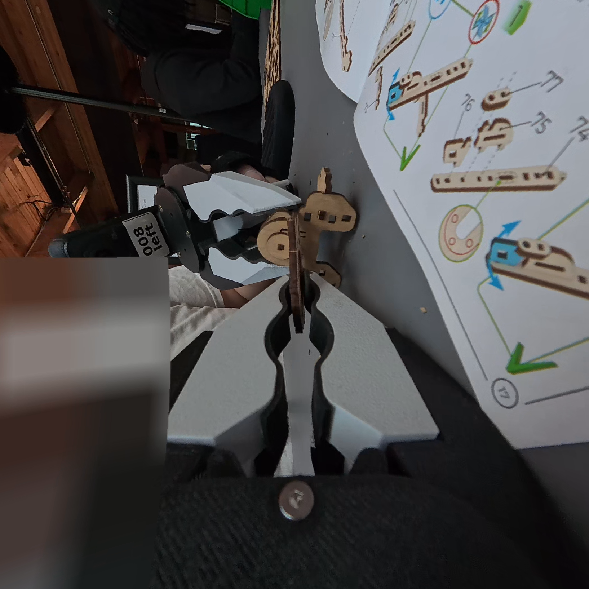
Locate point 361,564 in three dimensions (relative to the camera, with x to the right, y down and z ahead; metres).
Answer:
(0.010, 0.040, 0.042)

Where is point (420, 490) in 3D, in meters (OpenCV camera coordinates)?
(0.022, 0.035, 0.050)

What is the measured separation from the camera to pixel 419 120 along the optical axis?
9.0 cm

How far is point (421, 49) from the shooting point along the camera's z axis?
0.287ft

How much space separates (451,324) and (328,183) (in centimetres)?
9.0

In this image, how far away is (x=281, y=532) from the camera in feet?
0.150

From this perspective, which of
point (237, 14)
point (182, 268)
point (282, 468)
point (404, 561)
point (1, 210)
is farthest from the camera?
point (1, 210)

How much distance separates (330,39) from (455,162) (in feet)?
0.426

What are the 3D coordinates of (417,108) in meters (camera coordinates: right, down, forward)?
(0.038, -0.058, 0.091)

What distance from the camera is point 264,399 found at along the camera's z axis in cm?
7.2

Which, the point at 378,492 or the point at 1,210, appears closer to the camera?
the point at 378,492

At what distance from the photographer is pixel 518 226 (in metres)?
0.061

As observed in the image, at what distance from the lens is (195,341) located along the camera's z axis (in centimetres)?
9.2

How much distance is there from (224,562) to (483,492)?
4.7 cm

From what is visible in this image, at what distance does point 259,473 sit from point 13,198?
5.074m

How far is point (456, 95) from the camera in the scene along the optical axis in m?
0.076

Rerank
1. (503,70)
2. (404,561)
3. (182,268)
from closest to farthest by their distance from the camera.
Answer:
(404,561) < (503,70) < (182,268)

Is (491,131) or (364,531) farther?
(491,131)

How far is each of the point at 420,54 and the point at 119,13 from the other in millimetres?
1325

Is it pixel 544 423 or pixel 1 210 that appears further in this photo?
pixel 1 210

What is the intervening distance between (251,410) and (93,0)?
146.1 centimetres

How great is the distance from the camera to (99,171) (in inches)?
196.17

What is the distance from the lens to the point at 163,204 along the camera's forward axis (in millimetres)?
241
